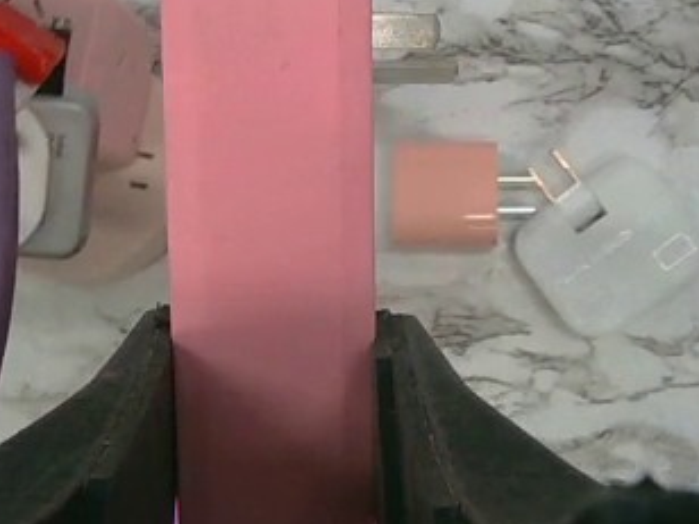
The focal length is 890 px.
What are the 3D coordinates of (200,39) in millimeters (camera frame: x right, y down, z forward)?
(-20, -31, 121)

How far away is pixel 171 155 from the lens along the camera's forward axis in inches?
4.86

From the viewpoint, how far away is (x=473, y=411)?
0.327 ft

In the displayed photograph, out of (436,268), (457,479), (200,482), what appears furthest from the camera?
(436,268)

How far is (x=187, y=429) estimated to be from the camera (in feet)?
0.42

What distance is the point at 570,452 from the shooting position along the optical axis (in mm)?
365

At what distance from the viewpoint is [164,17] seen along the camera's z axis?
12.0 cm

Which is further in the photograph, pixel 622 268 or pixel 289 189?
pixel 622 268

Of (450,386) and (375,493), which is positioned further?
(375,493)

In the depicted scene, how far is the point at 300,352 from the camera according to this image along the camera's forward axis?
12.8 cm

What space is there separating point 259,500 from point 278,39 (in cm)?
6.6

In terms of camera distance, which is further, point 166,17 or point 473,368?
point 473,368

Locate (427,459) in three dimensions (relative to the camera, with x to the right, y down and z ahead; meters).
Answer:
(0.008, 0.019, 0.088)

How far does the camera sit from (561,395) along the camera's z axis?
1.203ft

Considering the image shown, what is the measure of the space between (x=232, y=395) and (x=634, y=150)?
11.26 inches

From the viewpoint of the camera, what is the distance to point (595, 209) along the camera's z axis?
35.6 centimetres

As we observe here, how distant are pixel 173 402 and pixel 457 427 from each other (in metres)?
0.05

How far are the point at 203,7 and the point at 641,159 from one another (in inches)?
11.27

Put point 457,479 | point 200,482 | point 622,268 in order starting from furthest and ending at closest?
point 622,268, point 200,482, point 457,479

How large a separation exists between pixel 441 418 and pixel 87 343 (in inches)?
12.52

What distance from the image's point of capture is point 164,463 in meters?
0.12

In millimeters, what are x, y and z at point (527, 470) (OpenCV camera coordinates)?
(16, 19, 83)
